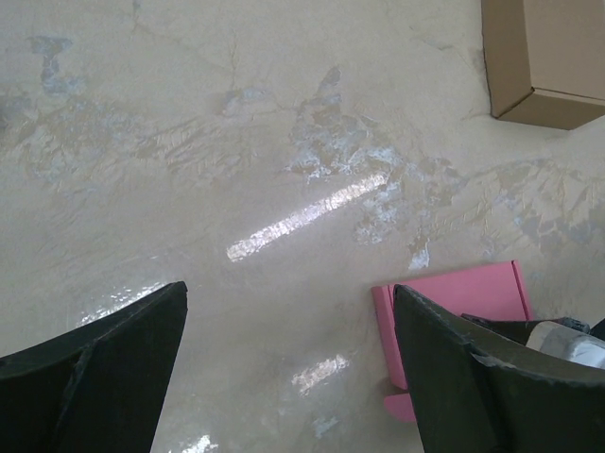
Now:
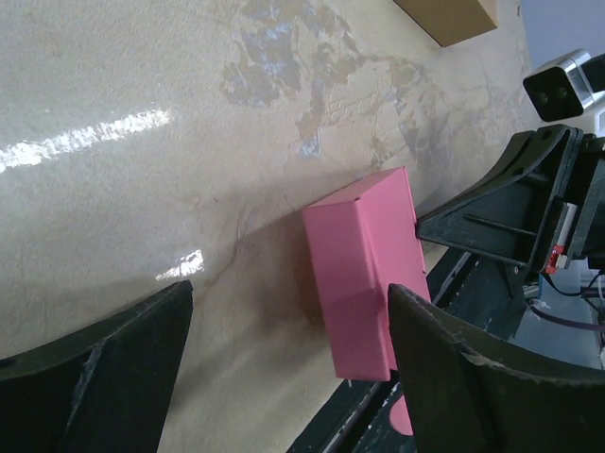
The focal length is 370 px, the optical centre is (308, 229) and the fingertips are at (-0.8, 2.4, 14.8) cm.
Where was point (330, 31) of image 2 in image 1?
[432, 172]
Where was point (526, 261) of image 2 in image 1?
out of view
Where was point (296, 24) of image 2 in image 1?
[402, 179]
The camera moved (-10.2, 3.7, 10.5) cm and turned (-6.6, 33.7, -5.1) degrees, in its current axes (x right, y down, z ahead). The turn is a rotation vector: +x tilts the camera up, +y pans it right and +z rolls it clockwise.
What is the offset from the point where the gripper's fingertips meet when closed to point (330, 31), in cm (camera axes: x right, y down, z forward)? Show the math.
Match in image 1: (432, 172)
Lens distortion: small
Corrected for the turn = (432, 172) rotated by (6.6, -33.7, 5.1) degrees = (215, 129)
Parallax in x = 215 − 330 = -115 px
Pixels from centre = 215 − 308 = -93 px
Depth = (focal length × move right − pixels from centre × move ahead) ÷ parallax = (370 × (-10.2) − (-93) × 10.5) ÷ (-115) = (-3774 − (-976.5)) ÷ (-115) = -2797.5 ÷ (-115) = 24.3 cm
Right of the camera ≈ 1.4 cm
Down from the camera ≈ -13.2 cm
Offset = (right, down, depth) − fingertips = (1.4, -13.2, 24.3) − (-0.8, 2.4, 14.8) = (2.2, -15.6, 9.5) cm
Would closing now pinch that exact spot? no
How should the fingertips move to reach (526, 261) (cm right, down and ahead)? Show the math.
Match in image 1: out of view, so can't triangulate
Estimated depth ≈ 25.1 cm
Right of the camera = (x − centre x) × depth ÷ focal length = (526 − 308) × 25.1 ÷ 370 = 14.8 cm
Down from the camera = (y − centre y) × depth ÷ focal length = (261 − 229) × 25.1 ÷ 370 = 2.2 cm
Offset = (right, down, depth) − fingertips = (14.8, 2.2, 25.1) − (-0.8, 2.4, 14.8) = (15.6, -0.2, 10.3) cm
Would closing now pinch that exact spot? no
